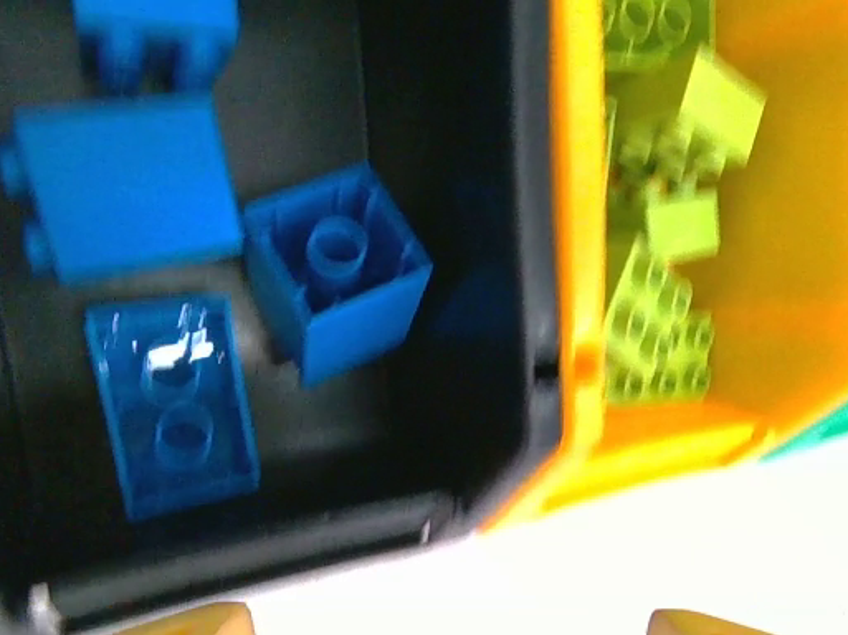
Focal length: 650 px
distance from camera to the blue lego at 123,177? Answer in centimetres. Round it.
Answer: 13 cm from the camera.
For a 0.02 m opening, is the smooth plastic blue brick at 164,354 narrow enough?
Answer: no
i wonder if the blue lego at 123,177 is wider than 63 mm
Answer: no
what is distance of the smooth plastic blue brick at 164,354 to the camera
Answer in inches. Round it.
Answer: 6 in.
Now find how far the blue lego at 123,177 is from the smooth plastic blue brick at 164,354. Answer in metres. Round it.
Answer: I'd say 0.04 m.
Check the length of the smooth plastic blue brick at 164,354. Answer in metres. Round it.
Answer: About 0.05 m.
